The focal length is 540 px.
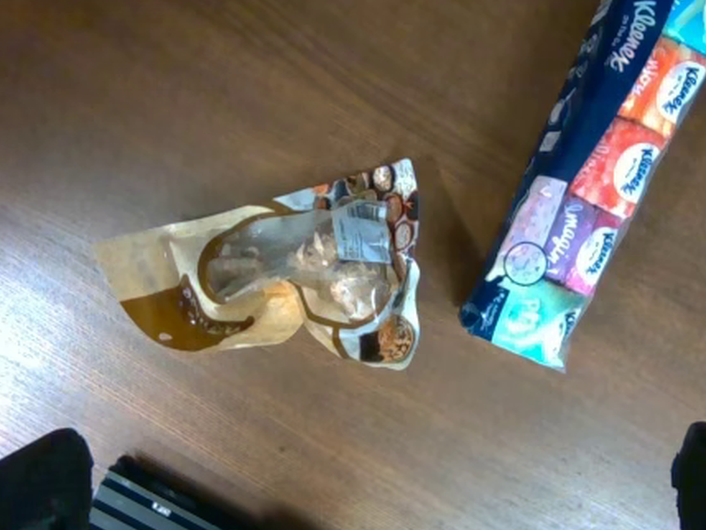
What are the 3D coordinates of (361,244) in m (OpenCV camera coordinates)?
(0.006, -0.013, 0.352)

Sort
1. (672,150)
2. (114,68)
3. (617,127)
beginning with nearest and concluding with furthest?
(617,127) < (672,150) < (114,68)

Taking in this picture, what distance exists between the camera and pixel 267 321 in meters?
0.366

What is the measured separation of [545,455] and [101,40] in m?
0.444

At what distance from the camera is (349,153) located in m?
0.384

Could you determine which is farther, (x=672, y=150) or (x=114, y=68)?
(x=114, y=68)

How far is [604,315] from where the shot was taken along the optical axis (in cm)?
37.8

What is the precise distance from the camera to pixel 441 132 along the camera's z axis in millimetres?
374

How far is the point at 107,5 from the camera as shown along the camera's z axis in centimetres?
39.1

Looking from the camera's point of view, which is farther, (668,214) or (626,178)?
(668,214)

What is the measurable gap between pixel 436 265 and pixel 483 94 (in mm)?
125

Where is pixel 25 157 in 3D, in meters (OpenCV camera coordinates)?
(-0.236, -0.078, 0.412)

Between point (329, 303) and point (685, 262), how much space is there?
0.259 metres

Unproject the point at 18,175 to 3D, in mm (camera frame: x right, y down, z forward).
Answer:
(-242, -65, 414)

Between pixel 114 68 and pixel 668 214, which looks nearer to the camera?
pixel 668 214

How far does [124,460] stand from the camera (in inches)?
16.79

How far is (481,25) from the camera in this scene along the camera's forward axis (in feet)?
1.188

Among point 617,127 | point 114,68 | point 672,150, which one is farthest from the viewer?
point 114,68

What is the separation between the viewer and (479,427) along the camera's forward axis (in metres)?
0.400

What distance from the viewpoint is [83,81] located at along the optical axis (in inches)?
15.74

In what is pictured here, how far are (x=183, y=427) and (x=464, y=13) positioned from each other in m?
0.369

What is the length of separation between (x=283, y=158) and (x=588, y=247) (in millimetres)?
217

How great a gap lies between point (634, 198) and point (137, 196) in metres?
0.341
